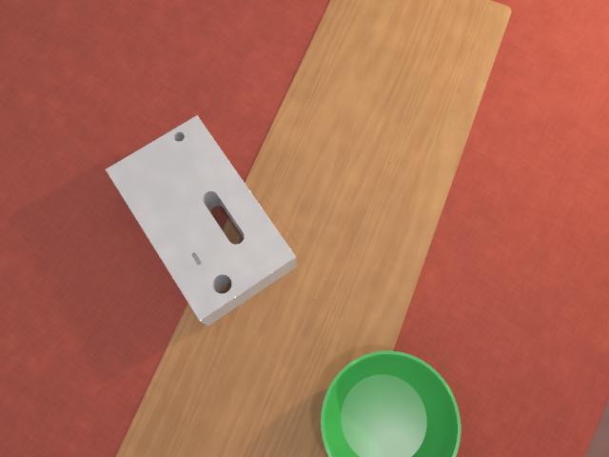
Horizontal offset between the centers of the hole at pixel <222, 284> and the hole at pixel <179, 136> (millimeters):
156
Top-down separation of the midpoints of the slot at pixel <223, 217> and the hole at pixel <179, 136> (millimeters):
96
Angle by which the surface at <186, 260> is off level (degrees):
0
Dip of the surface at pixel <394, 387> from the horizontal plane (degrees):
0
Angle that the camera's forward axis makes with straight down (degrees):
16
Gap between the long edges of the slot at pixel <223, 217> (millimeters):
15
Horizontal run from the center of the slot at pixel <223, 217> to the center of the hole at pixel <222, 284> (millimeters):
64
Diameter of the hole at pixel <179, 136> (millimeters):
10
